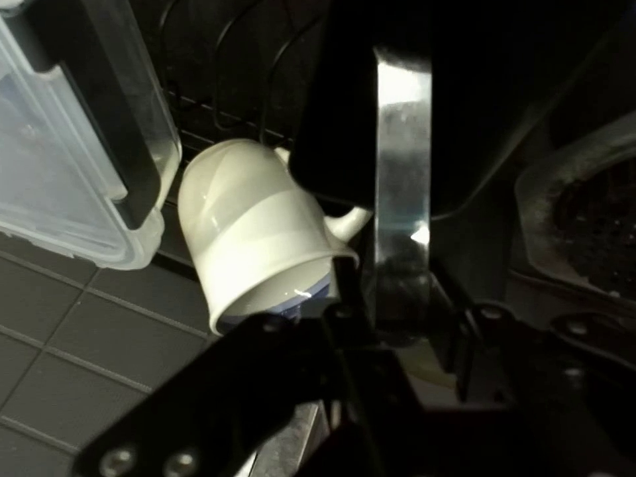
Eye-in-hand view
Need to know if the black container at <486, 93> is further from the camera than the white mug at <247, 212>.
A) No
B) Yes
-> A
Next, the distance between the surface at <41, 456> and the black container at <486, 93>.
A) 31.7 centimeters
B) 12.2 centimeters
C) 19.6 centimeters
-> A
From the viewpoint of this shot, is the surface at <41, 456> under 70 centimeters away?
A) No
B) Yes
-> B
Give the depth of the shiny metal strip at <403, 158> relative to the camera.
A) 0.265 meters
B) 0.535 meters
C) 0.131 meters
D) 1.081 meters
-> C
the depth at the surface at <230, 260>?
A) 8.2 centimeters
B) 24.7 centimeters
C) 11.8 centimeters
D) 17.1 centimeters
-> B
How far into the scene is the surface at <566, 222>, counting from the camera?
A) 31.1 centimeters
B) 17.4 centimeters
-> B
